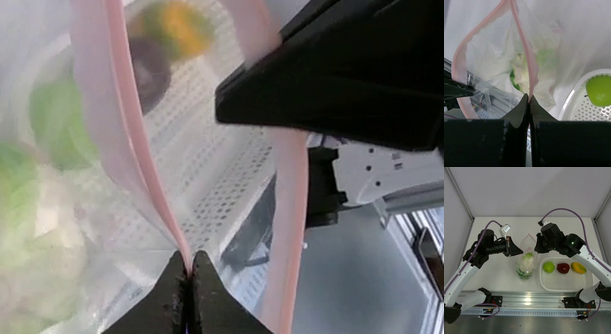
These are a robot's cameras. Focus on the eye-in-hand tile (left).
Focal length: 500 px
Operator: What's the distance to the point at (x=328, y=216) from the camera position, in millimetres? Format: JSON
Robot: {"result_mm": 553}
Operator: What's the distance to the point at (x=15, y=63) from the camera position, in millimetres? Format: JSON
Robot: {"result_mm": 432}
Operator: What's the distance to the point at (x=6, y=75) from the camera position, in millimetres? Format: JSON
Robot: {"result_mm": 427}
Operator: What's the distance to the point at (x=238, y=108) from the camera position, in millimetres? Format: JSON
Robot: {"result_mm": 194}
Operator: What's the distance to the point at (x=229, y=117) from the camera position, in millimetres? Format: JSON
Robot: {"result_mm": 197}
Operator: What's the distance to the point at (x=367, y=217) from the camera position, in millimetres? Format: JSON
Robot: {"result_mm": 861}
